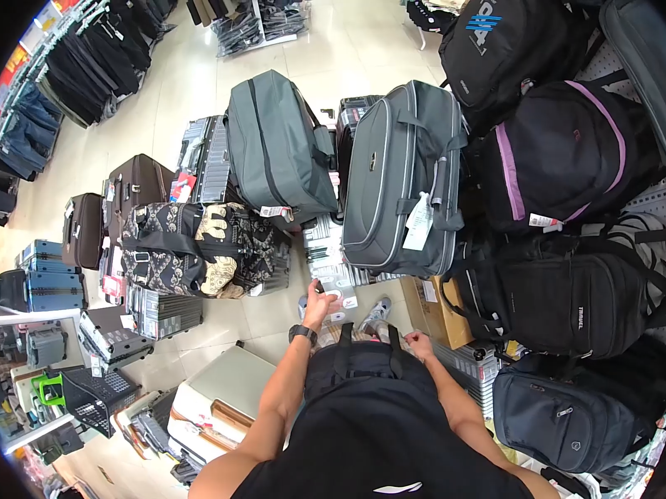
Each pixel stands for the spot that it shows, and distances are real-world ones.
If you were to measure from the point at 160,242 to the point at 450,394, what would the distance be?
29.81 inches

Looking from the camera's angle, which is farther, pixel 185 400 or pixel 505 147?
pixel 185 400

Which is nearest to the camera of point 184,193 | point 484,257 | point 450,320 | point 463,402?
point 463,402

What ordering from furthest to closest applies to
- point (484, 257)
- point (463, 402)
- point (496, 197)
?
1. point (484, 257)
2. point (496, 197)
3. point (463, 402)

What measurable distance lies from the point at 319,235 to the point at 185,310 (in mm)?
843

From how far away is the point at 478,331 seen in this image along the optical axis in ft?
2.85

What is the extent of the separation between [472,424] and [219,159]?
1.11 metres

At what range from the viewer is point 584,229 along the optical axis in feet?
1.40

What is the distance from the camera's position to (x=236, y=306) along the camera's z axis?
1.44 m

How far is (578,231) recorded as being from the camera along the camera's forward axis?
1.436 ft

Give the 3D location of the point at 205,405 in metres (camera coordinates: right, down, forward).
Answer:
(-0.464, 0.545, 0.700)

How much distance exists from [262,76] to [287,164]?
330 mm

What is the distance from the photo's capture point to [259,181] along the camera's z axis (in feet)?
1.95

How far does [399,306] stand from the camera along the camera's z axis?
1500 millimetres

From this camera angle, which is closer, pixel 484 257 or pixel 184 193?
pixel 484 257

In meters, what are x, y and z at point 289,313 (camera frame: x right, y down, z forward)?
(-0.258, 0.373, 1.445)

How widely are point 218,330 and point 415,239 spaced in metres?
1.33

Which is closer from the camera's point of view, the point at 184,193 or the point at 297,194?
the point at 297,194

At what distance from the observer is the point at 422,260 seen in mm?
592

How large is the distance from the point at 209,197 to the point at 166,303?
53.7 cm

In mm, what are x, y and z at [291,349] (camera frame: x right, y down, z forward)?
(-96, 225, 543)

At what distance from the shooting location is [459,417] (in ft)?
1.24

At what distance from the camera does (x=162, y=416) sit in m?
0.90
